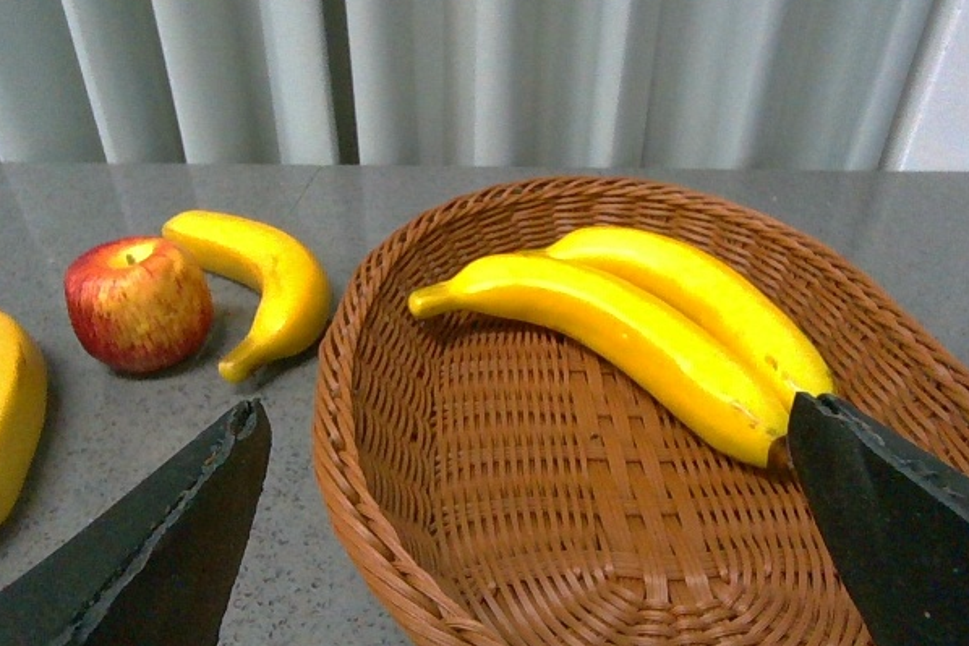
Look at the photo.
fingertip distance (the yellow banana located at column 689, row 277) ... 0.28 m
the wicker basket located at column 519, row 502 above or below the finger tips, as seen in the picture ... below
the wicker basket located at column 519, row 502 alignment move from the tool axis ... right 0.02 m; down 0.15 m
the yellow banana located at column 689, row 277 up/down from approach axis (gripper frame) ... down 0.11 m
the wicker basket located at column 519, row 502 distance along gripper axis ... 0.11 m
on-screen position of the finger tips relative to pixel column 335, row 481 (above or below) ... above
